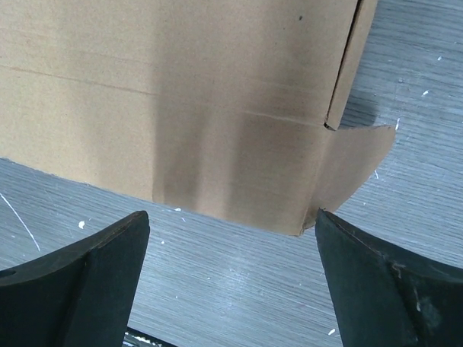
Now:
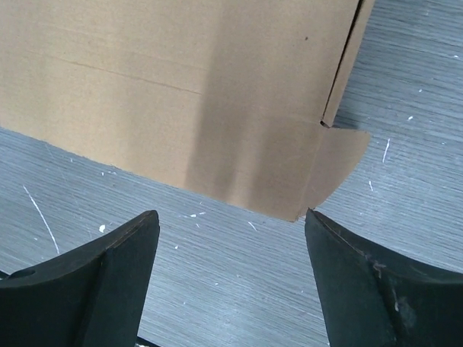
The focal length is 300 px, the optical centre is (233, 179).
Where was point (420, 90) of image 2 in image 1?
[439, 59]
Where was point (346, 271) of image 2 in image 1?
on the gripper
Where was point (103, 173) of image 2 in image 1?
hidden
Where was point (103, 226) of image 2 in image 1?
[83, 222]
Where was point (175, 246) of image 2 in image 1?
[161, 242]
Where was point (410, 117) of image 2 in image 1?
[425, 92]
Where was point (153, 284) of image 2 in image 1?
[142, 279]
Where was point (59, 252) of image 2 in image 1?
[39, 249]
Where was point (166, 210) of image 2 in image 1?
[148, 204]
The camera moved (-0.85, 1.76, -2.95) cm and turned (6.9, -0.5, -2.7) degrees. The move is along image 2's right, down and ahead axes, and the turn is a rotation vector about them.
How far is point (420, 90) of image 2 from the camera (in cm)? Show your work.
In image 1: (439, 59)
Lens distortion: small
Without the rotation = (439, 59) rotated by (-6.9, 0.5, 2.7) degrees = (439, 108)
Parallax in x = 439 - 420 = 19 px
Pixels from centre = 439 - 233 = 206 px
Depth = (focal length * move right - pixels from centre * move ahead) / parallax = (300 * (-0.85) - 206 * (-2.95)) / 19 = (-255 - (-607.7)) / 19 = 352.7 / 19 = 18.6 cm
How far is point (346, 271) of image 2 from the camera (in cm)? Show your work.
In image 1: it moves with the camera, so can't triangulate
Estimated depth ~ 9.5 cm
